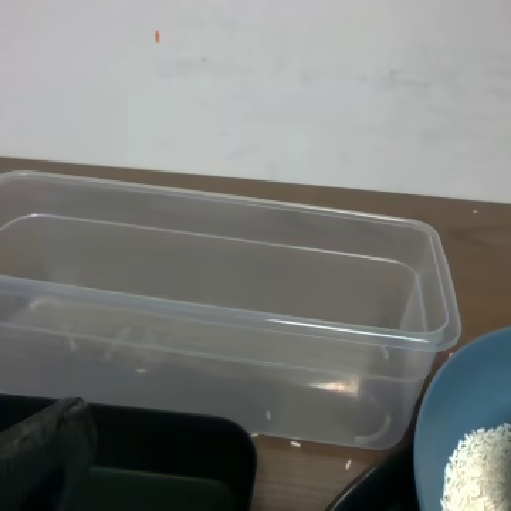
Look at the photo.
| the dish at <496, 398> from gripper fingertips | 212 mm |
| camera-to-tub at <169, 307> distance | 223 mm |
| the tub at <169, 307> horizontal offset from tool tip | 69 mm left |
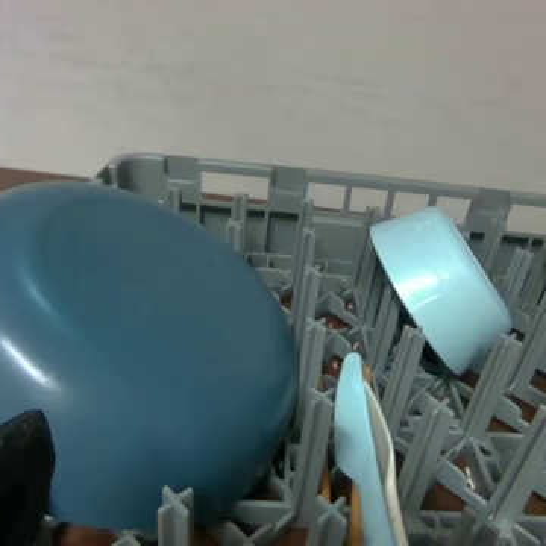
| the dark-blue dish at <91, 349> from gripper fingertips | 121 mm |
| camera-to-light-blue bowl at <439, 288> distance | 292 mm |
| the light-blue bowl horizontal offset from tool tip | 82 mm right |
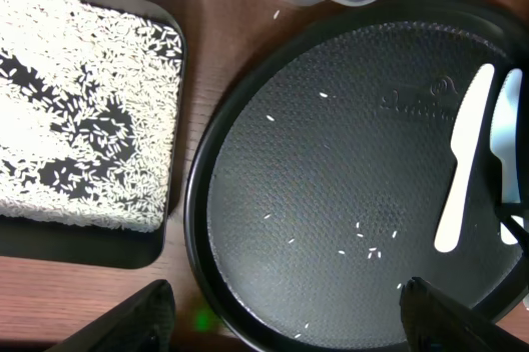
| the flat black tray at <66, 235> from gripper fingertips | 241 mm |
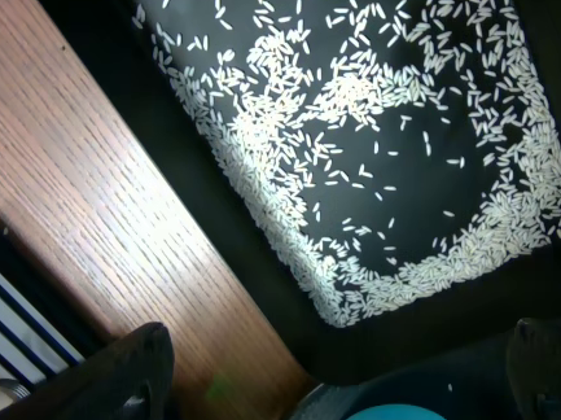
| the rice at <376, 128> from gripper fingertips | 139 mm |
